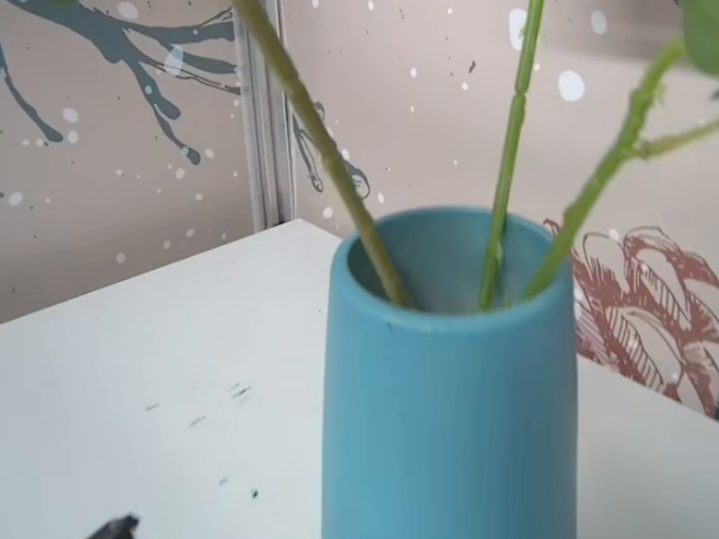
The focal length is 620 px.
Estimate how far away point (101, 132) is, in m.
0.640
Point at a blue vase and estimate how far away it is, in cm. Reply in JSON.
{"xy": [451, 390], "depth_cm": 15.9}
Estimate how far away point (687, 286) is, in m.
0.463
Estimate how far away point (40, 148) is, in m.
0.603
